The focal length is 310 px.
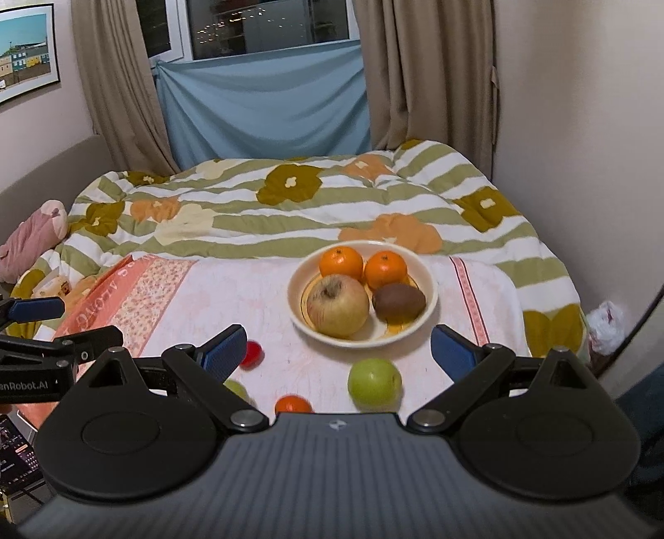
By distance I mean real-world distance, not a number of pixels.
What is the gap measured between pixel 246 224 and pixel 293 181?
0.259 metres

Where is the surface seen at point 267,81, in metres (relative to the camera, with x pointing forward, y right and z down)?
(1.382, -0.353, -0.907)

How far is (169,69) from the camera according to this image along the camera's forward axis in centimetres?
129.4

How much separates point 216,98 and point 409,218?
1.258 metres

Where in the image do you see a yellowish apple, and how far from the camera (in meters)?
(338, 306), 0.330 meters

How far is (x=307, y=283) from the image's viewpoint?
443 mm

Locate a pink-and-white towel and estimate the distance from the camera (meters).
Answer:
(257, 299), 0.440 meters

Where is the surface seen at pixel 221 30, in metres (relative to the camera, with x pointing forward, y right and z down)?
(1.233, -0.609, -1.207)

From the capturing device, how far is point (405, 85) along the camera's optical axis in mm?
1125

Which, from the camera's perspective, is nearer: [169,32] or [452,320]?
[452,320]

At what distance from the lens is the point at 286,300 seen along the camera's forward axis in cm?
38.4

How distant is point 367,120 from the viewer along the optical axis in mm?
1503

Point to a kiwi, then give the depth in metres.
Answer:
[399,303], 0.363 metres

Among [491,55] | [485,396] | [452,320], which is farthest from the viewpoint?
[491,55]

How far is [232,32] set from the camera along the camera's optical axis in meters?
1.246

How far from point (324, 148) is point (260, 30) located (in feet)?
2.480

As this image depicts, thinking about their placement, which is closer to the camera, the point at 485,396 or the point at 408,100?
the point at 485,396

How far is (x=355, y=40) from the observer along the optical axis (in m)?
1.245

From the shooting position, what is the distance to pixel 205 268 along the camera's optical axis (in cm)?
51.2

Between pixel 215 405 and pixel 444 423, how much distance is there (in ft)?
0.166
